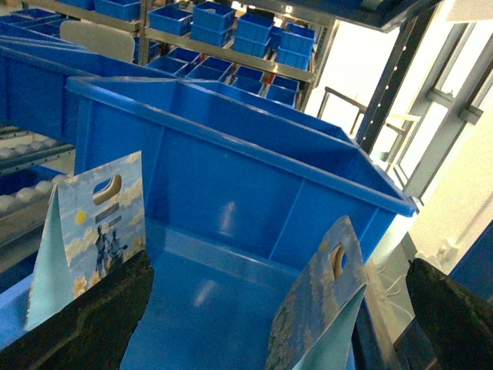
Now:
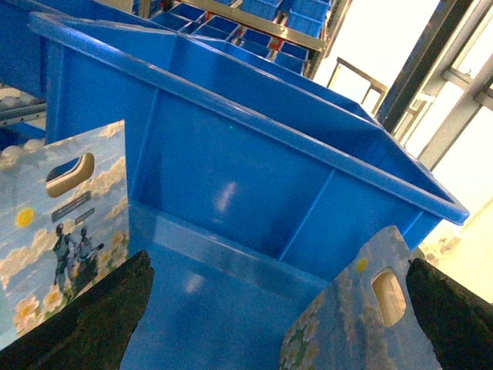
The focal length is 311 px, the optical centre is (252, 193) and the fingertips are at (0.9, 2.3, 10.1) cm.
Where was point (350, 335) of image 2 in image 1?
[314, 296]
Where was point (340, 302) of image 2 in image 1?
[310, 277]
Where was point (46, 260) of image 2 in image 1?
[91, 251]
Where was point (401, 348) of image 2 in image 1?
[341, 289]
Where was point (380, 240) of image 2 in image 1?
[335, 227]
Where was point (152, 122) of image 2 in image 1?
[160, 153]
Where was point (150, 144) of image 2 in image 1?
[159, 170]
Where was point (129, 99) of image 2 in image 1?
[141, 136]
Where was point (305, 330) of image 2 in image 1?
[287, 305]
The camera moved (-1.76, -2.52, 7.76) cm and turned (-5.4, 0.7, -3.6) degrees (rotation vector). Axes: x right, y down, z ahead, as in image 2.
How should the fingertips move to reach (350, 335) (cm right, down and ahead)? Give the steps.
In image 1: (314, 296)
Lens distortion: small
Corrected for the turn = (314, 296) rotated by (5.4, -0.7, 3.6) degrees = (303, 268)
Parallax in y = 268 − 335 = -67 px
Pixels from centre = 268 − 193 = 75 px
Depth = (focal length × move down − pixels from centre × move ahead) ÷ parallax = (311 × (-2.52) − 75 × 7.76) ÷ (-67) = (-783.72 − 582) ÷ (-67) = -1365.72 ÷ (-67) = 20.4 cm
Right of the camera = (x − centre x) × depth ÷ focal length = (350 − 252) × 20.4 ÷ 311 = 6.4 cm
Down from the camera = (y − centre y) × depth ÷ focal length = (335 − 193) × 20.4 ÷ 311 = 9.3 cm
From the fingertips = (right, down, depth) − fingertips = (6.4, 9.3, 20.4) − (0.9, 2.3, 10.1) = (5.5, 7.0, 10.3) cm
If I closed now, would that point be between the fingertips? no
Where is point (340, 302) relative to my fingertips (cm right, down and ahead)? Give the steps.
In image 1: (310, 277)
Lens distortion: small
Corrected for the turn = (310, 277) rotated by (5.4, -0.7, 3.6) degrees = (301, 249)
Parallax in y = 249 − 302 = -53 px
Pixels from centre = 249 − 193 = 56 px
Depth = (focal length × move down − pixels from centre × move ahead) ÷ parallax = (311 × (-2.52) − 56 × 7.76) ÷ (-53) = (-783.72 − 434.56) ÷ (-53) = -1218.28 ÷ (-53) = 23.0 cm
Right of the camera = (x − centre x) × depth ÷ focal length = (340 − 252) × 23.0 ÷ 311 = 6.5 cm
Down from the camera = (y − centre y) × depth ÷ focal length = (302 − 193) × 23.0 ÷ 311 = 8.1 cm
From the fingertips = (right, down, depth) − fingertips = (6.5, 8.1, 23.0) − (0.9, 2.3, 10.1) = (5.6, 5.8, 12.9) cm
If I closed now, would that point be between the fingertips? no
